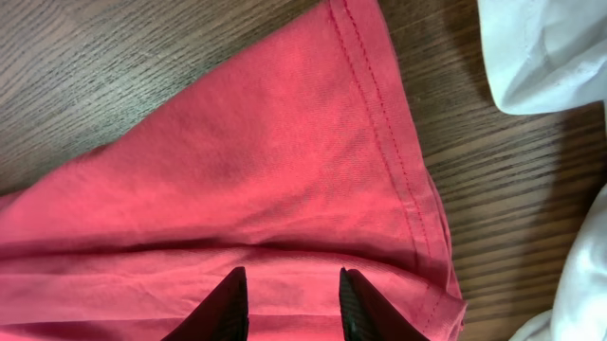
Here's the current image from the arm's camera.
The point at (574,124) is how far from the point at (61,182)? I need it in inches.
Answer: 9.8
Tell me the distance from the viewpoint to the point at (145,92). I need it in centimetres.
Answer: 15.3
